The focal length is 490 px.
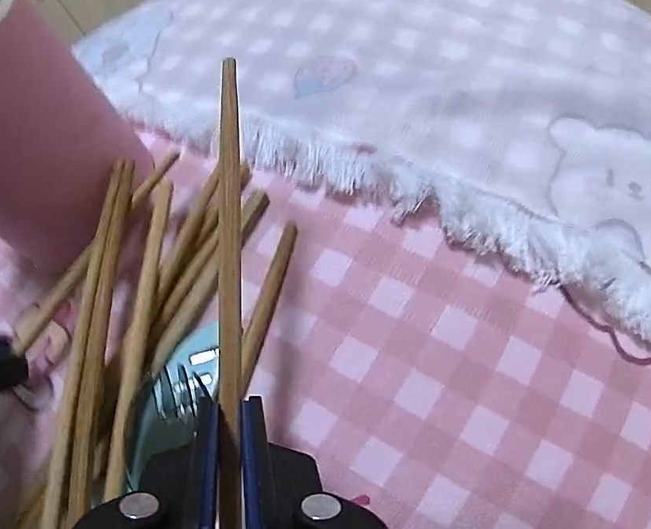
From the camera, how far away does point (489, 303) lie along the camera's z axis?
157 millimetres

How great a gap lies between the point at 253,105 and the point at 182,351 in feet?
0.389

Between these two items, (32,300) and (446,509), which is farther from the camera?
(32,300)

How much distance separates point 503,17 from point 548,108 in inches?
2.64

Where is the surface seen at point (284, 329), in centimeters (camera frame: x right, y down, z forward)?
(-1.4, 2.2, 16.7)

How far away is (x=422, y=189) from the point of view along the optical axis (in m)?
0.171

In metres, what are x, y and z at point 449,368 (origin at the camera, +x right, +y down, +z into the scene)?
(0.040, 0.032, 0.150)

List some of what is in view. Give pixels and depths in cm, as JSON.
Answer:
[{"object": "pink cup", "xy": [13, 135], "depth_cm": 13.9}, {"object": "white fringed checked cloth", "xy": [503, 119], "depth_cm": 18.6}]

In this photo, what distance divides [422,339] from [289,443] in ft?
0.177

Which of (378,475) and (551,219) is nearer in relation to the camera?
(378,475)

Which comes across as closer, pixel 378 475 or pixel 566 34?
pixel 378 475

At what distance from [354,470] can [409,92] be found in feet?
0.500

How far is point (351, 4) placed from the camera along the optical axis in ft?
0.794

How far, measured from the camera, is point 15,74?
0.130m

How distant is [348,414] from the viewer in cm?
14.9

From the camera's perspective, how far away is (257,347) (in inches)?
6.46

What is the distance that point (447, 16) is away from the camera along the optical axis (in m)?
0.223

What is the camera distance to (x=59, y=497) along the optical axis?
0.449 feet
